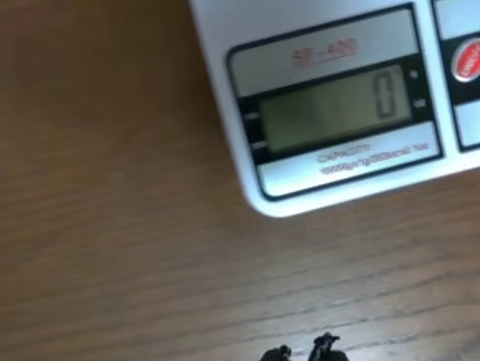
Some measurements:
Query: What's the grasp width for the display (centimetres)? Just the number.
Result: 2.0
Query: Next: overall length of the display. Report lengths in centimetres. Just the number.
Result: 5.2
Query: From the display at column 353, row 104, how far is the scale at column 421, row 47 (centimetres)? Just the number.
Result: 3.1
